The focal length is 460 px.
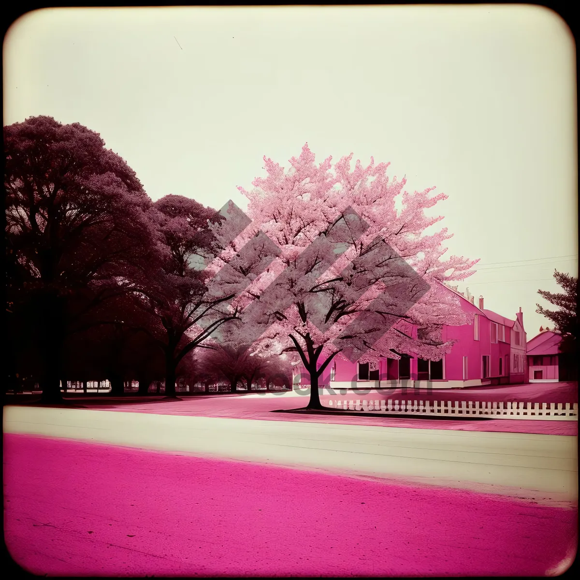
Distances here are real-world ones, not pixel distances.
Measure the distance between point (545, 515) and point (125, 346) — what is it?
34.0ft

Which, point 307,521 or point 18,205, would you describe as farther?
point 18,205

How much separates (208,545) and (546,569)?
2853 millimetres

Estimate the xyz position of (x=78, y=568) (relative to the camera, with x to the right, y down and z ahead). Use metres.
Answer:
(-1.80, 2.37, 3.91)

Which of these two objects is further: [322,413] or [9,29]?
[322,413]

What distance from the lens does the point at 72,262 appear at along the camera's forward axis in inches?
431

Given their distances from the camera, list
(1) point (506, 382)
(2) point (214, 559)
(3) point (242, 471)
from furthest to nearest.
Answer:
(1) point (506, 382), (3) point (242, 471), (2) point (214, 559)

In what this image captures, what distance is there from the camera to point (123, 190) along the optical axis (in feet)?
34.7

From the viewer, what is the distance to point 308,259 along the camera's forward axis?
11.2m

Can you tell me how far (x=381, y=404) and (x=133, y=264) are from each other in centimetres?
758

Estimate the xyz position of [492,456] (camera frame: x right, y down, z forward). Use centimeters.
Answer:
(282, 231, 640)

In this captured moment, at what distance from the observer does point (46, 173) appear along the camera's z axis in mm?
10344

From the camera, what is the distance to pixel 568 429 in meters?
9.09

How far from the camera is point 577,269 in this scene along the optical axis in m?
4.89

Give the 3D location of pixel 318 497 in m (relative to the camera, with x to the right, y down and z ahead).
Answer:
(0.29, 2.08, 4.61)

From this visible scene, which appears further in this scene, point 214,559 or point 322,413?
point 322,413

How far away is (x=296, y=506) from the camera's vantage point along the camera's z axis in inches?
173

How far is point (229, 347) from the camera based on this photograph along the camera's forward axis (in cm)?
1161

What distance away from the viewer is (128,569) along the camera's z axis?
3.80m

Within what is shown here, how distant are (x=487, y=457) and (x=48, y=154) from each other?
9947 mm

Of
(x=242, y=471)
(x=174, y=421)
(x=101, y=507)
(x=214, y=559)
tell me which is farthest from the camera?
(x=174, y=421)

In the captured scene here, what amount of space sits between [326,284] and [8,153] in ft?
23.7

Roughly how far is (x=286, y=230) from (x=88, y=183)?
15.9 ft
